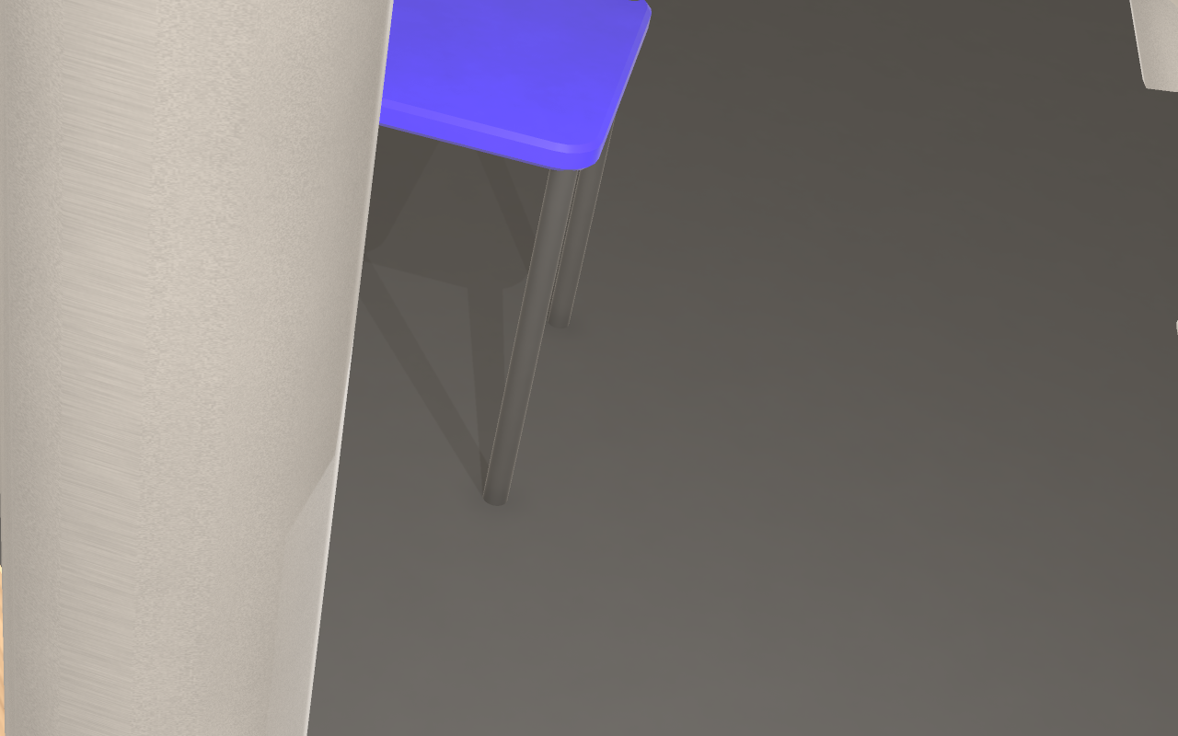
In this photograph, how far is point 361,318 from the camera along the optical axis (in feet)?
7.487

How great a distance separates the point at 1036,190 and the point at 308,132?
272.6 cm

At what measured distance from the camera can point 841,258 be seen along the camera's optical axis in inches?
103.77

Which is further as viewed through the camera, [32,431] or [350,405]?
[350,405]

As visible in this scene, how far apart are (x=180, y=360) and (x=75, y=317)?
21 millimetres

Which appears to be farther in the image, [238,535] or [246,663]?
[246,663]

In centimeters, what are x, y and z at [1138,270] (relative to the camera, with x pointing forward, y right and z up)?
(278.0, 83.8, 14.8)

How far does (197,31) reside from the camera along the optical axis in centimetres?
31.1

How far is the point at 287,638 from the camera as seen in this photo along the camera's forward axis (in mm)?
415

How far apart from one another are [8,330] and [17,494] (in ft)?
0.132

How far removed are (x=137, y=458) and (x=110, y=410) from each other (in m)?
0.012

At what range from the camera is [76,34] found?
0.314 meters

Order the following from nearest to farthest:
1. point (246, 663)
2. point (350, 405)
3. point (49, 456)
point (49, 456)
point (246, 663)
point (350, 405)

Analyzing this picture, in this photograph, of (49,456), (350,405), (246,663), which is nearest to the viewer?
(49,456)

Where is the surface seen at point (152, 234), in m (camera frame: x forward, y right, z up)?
(0.333, -0.080, 0.024)

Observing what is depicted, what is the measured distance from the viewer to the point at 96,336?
1.144 ft

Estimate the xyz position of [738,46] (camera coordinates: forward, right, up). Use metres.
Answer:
(3.171, 0.260, 0.559)

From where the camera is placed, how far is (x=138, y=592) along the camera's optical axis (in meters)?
0.384

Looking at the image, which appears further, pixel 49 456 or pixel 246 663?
pixel 246 663

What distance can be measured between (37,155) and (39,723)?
0.150 metres

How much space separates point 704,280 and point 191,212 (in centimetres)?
219.8

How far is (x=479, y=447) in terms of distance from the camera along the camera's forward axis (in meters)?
2.116

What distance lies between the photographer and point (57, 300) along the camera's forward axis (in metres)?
0.347
